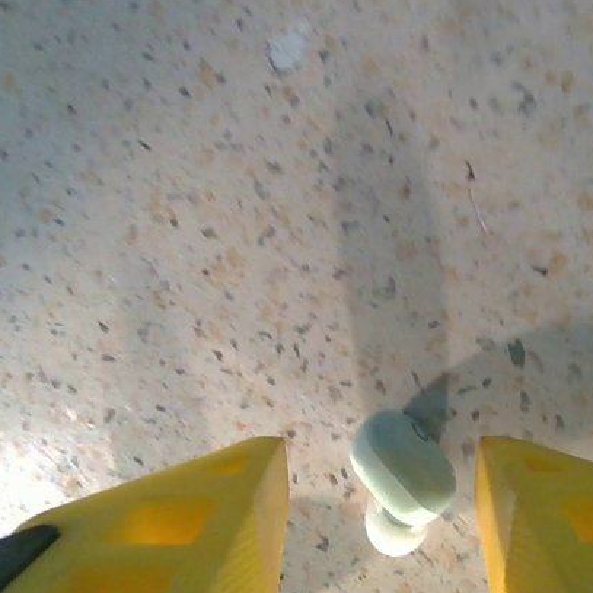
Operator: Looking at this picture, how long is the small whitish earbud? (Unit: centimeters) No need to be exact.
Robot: 3 cm.
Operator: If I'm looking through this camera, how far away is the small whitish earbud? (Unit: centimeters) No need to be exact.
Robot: 10 cm.
